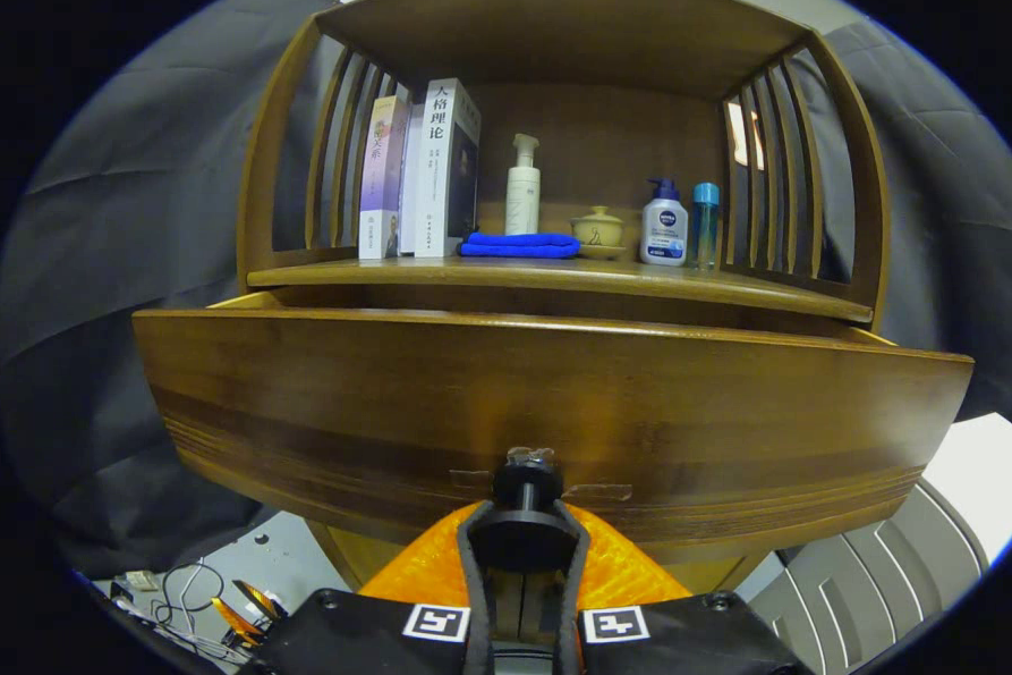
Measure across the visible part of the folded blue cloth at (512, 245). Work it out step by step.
Real size ≈ 13.9 cm
Edge pixels: (460, 245), (579, 247)
Apparent size = sqrt((579 - 460)^2 + (247 - 245)^2) = 119 px
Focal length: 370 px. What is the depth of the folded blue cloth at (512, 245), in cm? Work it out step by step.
Depth = focal length * real size / apparent size = 370 * 13.9 / 119 = 43.2 cm
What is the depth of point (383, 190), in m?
0.353
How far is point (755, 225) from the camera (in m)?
0.411
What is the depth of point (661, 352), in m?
0.136
